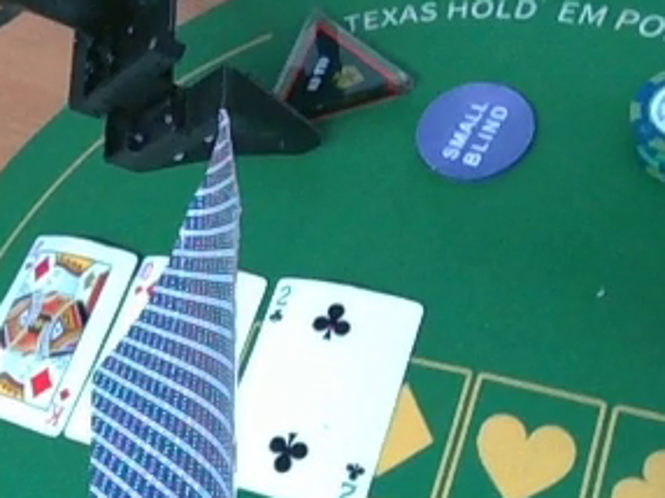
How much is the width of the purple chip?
4.5 centimetres

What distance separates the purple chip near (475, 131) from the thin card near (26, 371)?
21.1 centimetres

